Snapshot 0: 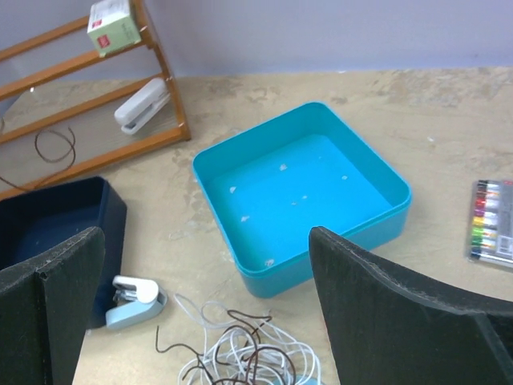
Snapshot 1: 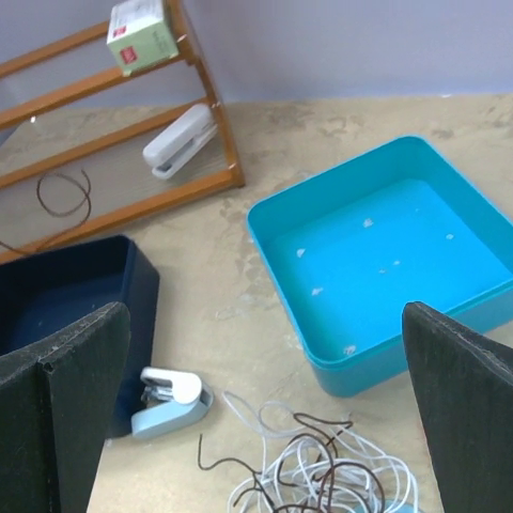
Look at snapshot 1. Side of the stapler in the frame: left.
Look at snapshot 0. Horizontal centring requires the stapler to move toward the right.
